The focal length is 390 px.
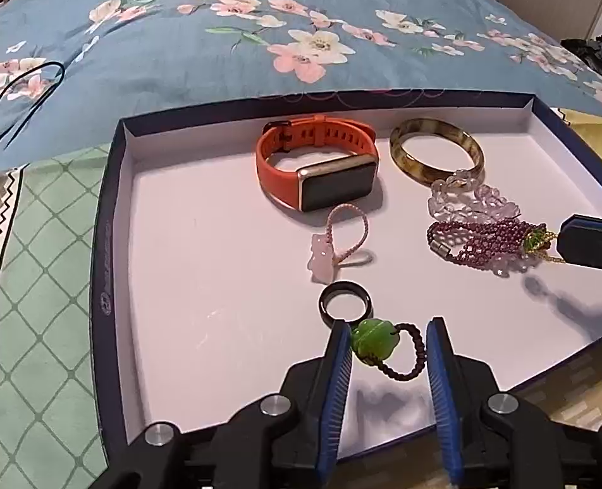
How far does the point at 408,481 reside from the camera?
4.71 inches

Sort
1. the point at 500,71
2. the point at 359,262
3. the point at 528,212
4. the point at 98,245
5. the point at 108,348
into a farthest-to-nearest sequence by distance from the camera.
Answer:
the point at 500,71 > the point at 528,212 > the point at 359,262 > the point at 98,245 > the point at 108,348

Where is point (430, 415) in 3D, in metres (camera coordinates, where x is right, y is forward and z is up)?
(0.047, 0.135, -0.067)

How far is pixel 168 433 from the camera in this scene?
2.88 inches

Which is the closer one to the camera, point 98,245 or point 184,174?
point 98,245

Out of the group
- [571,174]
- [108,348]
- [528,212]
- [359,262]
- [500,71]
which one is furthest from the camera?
[500,71]

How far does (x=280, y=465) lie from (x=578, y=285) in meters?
0.190

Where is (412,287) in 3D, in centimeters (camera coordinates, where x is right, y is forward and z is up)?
(5.1, 17.3, -2.0)

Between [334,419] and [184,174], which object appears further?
[184,174]

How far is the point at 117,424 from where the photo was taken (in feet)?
0.350

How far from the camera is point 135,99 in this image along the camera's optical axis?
366 millimetres

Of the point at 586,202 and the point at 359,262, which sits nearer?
the point at 359,262

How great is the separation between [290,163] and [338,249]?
6.5 cm

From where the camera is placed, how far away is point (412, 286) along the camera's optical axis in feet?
0.569

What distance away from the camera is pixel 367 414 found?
5.35 inches

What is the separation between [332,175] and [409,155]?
0.064m

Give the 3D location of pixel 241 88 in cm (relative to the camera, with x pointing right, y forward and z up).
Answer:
(-6.9, 39.4, 16.5)

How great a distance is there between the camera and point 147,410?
0.133m

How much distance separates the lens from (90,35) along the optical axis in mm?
517

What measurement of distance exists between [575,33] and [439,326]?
2211mm

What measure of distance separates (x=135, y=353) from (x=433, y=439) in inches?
4.85

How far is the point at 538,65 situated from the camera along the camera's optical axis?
60.8 centimetres

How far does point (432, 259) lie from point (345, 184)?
5.7 centimetres
